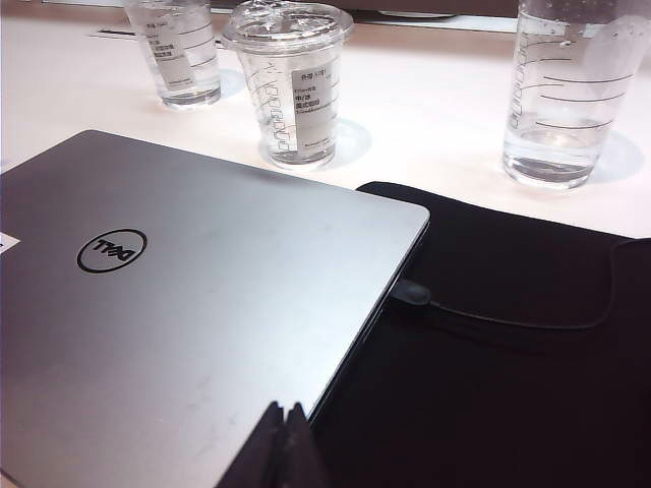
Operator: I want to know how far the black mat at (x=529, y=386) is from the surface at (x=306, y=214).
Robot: 156 mm
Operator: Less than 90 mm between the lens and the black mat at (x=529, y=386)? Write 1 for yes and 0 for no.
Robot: 0
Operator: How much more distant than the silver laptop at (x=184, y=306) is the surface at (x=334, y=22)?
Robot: 81 mm
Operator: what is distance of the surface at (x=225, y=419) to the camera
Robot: 188 mm
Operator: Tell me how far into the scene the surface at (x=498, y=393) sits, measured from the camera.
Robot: 209 mm
